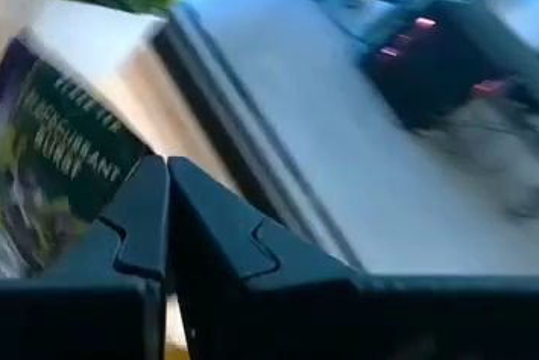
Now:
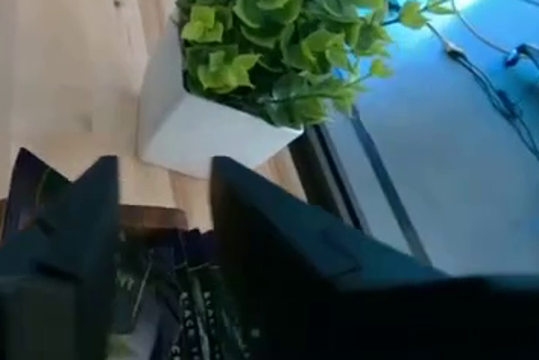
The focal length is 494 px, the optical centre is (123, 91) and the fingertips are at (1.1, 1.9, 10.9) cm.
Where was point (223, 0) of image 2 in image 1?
out of view
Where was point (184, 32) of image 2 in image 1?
out of view
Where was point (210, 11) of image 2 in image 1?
out of view
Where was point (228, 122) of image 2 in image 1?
[91, 19]
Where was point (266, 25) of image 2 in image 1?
out of view
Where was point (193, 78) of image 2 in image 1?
out of view
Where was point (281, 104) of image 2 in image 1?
out of view
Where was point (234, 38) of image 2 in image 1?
out of view
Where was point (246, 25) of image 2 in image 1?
out of view
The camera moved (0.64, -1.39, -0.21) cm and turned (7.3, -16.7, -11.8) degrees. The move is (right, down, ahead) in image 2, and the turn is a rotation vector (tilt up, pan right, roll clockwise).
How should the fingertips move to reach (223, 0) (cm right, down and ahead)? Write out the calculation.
In image 1: out of view, so can't triangulate
Depth ~ 19.4 cm
Right of the camera = (x - centre x) * depth / focal length = (223 - 123) * 19.4 / 494 = 3.9 cm
Down from the camera = (y - centre y) * depth / focal length = (0 - 91) * 19.4 / 494 = -3.6 cm
Offset = (right, down, depth) - fingertips = (3.9, -3.6, 19.4) - (1.1, 1.9, 10.9) = (2.8, -5.5, 8.5) cm
Between the fingers? no
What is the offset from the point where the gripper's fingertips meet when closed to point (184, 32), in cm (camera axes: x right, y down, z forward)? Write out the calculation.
In image 1: out of view, so can't triangulate
Depth ~ 19.1 cm
Right of the camera = (x - centre x) * depth / focal length = (184 - 123) * 19.1 / 494 = 2.4 cm
Down from the camera = (y - centre y) * depth / focal length = (32 - 91) * 19.1 / 494 = -2.3 cm
Offset = (right, down, depth) - fingertips = (2.4, -2.3, 19.1) - (1.1, 1.9, 10.9) = (1.3, -4.2, 8.2) cm
Between the fingers? no
